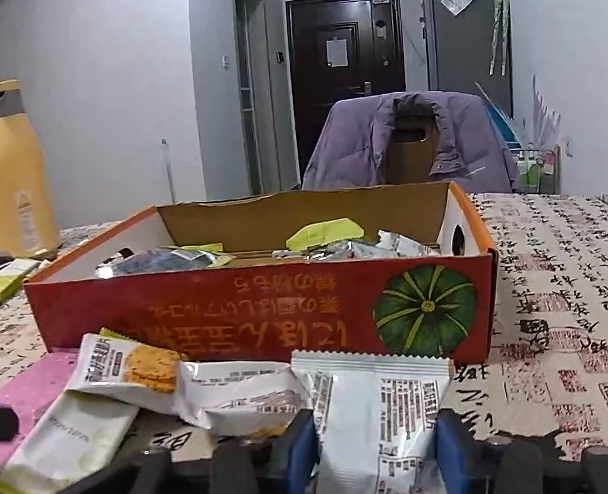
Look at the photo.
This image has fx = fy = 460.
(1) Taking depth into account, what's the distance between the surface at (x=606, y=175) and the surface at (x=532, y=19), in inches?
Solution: 49.2 inches
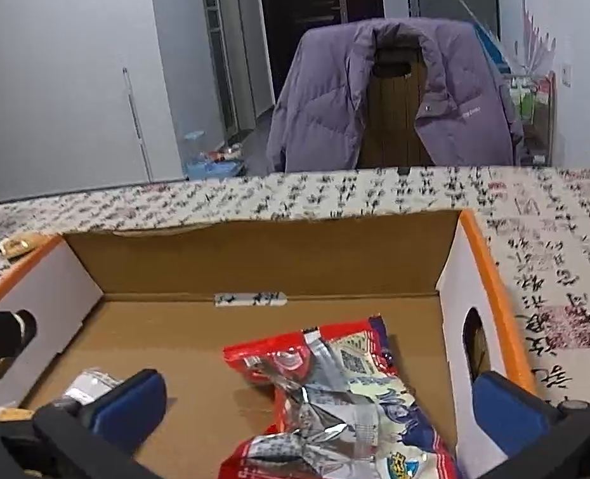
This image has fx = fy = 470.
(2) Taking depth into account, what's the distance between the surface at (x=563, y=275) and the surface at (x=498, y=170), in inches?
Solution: 10.0 inches
